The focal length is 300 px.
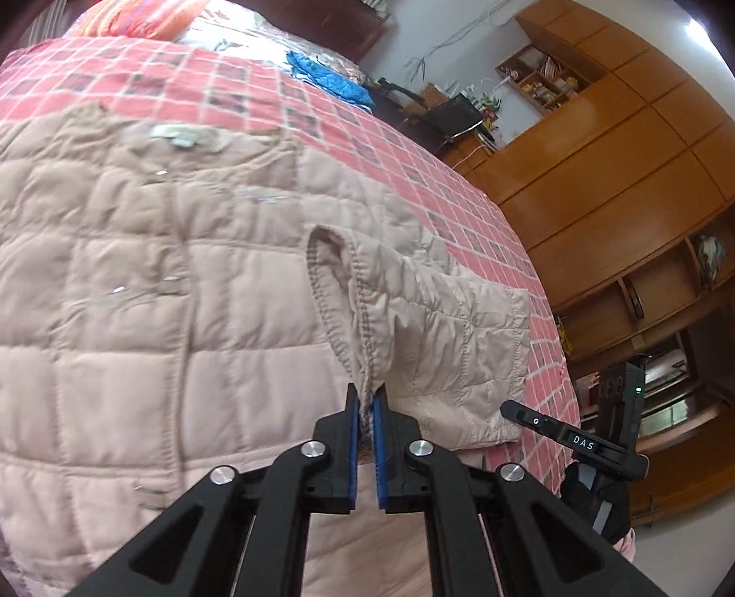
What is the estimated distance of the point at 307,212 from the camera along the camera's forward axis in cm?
22.0

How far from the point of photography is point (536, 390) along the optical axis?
368 mm

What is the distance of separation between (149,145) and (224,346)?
0.536ft

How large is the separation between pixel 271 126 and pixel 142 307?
221mm

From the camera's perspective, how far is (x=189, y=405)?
0.376ft

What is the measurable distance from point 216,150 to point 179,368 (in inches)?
6.68

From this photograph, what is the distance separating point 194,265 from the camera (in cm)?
14.7

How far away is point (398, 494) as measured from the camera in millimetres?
61

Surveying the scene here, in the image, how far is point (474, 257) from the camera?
1.319ft

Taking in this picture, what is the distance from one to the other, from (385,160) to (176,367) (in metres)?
0.35

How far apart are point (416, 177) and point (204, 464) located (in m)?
0.42

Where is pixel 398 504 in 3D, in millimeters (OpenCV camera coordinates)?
(8, 52, 61)

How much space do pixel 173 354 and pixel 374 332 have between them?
10.0 cm

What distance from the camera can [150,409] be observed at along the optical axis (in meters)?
0.10

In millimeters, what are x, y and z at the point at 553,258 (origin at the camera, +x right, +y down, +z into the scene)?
(1003, -229, 1351)

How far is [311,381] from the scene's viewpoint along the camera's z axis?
162 mm

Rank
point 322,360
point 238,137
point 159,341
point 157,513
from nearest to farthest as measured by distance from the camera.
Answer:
point 157,513 < point 159,341 < point 322,360 < point 238,137

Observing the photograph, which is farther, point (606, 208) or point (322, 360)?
point (606, 208)

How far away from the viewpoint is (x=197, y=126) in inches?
7.33

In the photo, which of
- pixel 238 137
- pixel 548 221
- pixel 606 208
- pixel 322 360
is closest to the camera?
pixel 322 360

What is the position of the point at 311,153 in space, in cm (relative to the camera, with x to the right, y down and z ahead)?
(-5.4, -14.3, 25.9)

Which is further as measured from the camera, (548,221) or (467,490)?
(548,221)
